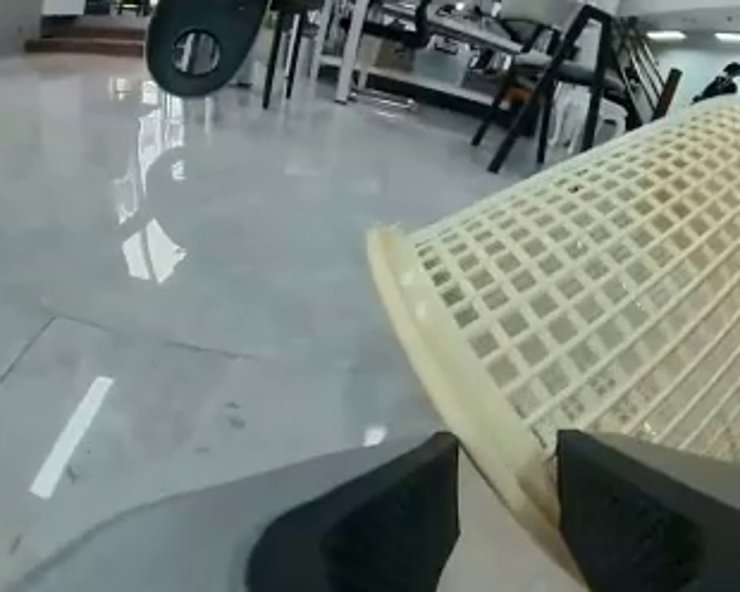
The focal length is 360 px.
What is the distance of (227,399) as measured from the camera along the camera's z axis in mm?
330

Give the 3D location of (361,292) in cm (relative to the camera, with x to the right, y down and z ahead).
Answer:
(-1.1, -0.5, 48.4)

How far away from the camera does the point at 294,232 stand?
0.593 m

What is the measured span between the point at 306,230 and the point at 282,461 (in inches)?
15.63

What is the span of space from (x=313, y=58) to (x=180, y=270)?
248.2cm

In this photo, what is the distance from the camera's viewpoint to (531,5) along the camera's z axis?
837mm

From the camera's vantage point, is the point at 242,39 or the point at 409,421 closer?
the point at 409,421

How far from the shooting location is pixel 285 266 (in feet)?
1.682

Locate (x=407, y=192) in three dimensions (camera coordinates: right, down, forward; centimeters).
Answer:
(7.8, -24.2, 82.7)

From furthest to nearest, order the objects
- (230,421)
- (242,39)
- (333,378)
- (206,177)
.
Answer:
(242,39) → (206,177) → (333,378) → (230,421)

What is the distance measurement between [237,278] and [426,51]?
2453 mm

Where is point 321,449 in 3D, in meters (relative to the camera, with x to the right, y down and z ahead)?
(-0.044, 0.124, 0.298)

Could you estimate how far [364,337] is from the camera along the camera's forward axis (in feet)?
1.355

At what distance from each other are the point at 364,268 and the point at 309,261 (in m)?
0.078

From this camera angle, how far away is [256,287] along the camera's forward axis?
46.7 centimetres

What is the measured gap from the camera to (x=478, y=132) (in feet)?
4.720

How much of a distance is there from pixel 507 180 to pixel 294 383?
1.006m

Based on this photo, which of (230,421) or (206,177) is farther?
(206,177)

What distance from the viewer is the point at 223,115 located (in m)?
1.188

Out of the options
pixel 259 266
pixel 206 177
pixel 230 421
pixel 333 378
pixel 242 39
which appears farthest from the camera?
pixel 242 39

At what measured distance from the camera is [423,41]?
1.739 meters

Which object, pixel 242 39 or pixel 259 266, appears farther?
pixel 242 39

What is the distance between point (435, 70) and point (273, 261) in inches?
95.47
